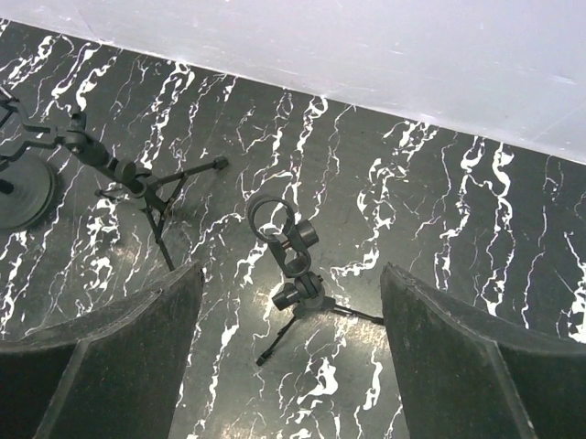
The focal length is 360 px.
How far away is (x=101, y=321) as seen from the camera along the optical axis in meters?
0.084

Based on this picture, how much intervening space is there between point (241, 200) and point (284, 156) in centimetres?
8.4

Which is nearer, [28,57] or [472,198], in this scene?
[472,198]

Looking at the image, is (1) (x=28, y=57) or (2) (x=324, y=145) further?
(1) (x=28, y=57)

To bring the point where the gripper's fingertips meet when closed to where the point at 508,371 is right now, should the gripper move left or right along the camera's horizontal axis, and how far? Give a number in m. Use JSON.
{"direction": "right", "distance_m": 0.038}

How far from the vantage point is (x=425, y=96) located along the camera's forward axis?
1.486 ft

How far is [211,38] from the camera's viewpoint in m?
0.481

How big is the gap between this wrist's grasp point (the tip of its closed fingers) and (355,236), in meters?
0.313

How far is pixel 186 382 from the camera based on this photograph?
41.7 cm

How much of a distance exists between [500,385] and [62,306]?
51.6 centimetres

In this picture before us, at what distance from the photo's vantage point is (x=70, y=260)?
46.8 centimetres

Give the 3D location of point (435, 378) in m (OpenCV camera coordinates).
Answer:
(0.036, 0.039, 0.091)

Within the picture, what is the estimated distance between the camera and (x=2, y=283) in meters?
0.465

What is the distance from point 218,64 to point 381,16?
256 mm

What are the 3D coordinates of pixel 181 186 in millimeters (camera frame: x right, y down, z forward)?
(-139, -46, 448)

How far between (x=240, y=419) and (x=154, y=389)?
1.156 feet

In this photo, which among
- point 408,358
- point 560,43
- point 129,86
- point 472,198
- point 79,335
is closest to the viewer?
point 79,335

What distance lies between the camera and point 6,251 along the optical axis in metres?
0.478

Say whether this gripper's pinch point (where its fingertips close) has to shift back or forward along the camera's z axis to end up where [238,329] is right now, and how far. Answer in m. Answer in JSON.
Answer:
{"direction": "forward", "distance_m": 0.281}

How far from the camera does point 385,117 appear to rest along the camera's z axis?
49.6 centimetres

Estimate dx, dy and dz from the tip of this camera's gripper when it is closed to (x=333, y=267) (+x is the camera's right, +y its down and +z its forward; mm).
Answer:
(51, 35, 294)

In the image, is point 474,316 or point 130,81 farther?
point 130,81

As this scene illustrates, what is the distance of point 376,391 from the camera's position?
1.315 ft

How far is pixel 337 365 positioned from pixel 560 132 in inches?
15.43

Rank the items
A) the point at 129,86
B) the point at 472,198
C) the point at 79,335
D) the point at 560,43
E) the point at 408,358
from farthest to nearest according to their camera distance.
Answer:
1. the point at 129,86
2. the point at 472,198
3. the point at 560,43
4. the point at 408,358
5. the point at 79,335

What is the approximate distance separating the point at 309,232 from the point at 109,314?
0.154m

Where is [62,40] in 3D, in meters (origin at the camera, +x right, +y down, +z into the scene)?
(-0.373, -0.295, 0.573)
